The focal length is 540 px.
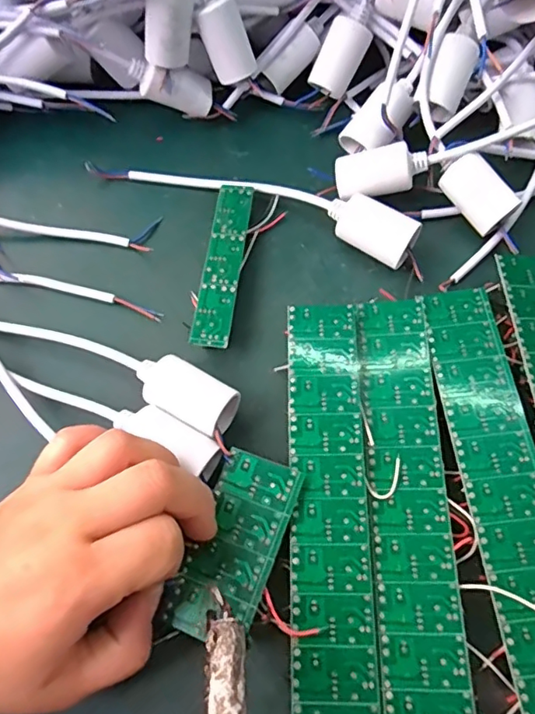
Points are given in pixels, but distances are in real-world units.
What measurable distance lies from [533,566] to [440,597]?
0.045m

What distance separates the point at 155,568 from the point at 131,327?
0.146 meters

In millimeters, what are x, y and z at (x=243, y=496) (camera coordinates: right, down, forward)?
(-12, 66, 253)

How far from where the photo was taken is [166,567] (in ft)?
0.666

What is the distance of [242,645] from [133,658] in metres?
0.056

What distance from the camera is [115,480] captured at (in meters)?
0.214

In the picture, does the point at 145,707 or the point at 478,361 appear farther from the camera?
the point at 478,361

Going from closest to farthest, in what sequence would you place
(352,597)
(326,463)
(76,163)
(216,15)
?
(352,597) → (326,463) → (216,15) → (76,163)

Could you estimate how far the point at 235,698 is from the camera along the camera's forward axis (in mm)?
177

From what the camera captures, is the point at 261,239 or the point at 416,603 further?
the point at 261,239

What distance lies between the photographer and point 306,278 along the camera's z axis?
12.69 inches

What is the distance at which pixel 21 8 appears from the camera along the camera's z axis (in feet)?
1.044

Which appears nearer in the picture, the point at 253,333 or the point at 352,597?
the point at 352,597

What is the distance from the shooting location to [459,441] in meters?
0.266

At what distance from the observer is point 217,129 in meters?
0.368

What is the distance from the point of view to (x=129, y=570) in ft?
0.645

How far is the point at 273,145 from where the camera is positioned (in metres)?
0.366

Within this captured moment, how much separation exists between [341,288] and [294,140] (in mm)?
119

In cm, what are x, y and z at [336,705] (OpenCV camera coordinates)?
(2.8, 14.3, 22.0)

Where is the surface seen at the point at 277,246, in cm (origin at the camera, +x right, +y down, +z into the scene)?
(0.6, -6.8, 33.2)

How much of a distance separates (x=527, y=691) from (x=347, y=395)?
14.5 centimetres

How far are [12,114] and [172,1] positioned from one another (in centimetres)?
14.6

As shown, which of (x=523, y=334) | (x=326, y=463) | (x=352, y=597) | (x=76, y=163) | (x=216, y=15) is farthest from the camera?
(x=76, y=163)
